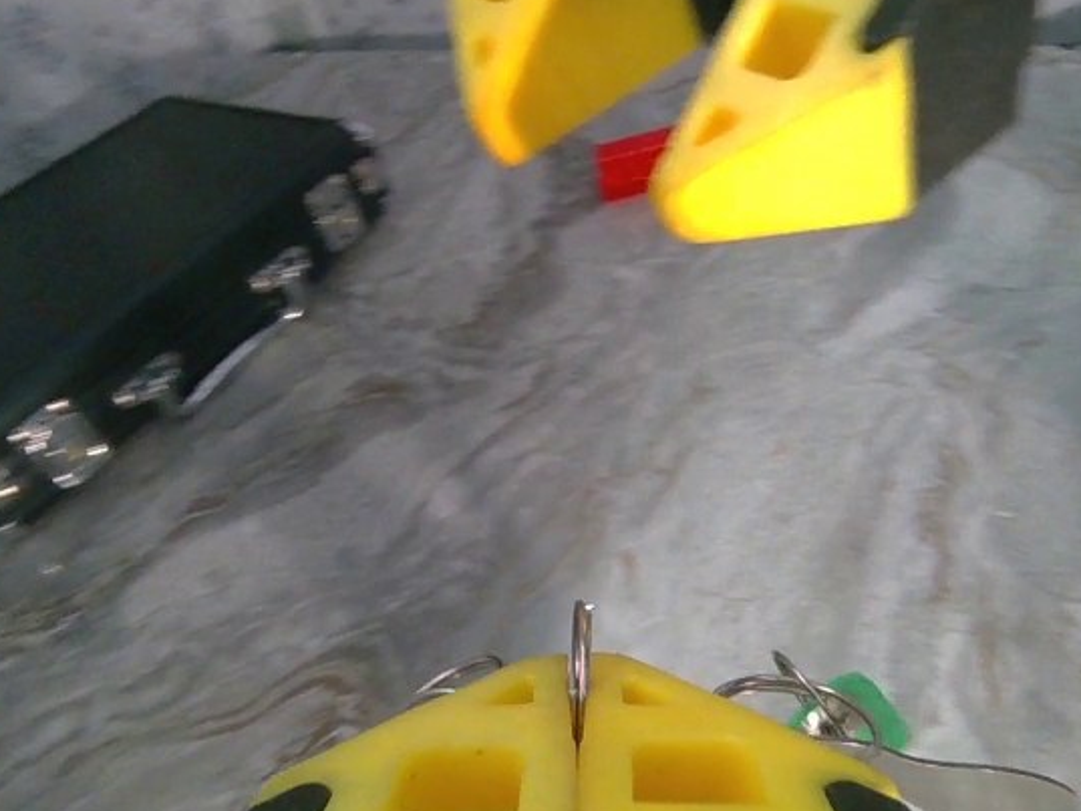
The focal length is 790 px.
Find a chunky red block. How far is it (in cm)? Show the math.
Position in the image: (625, 161)
Edge pixels: (630, 138), (643, 191)
Span in the image = √((643 − 630)² + (191 − 138)²) = 55 px
True span ≈ 3.3 cm
Distance from the camera = focal length × true span / span in the image = 790 × 3.3 / 55 = 47.4 cm
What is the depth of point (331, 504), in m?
0.366
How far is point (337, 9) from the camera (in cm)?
80.9
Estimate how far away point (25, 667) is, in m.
0.330
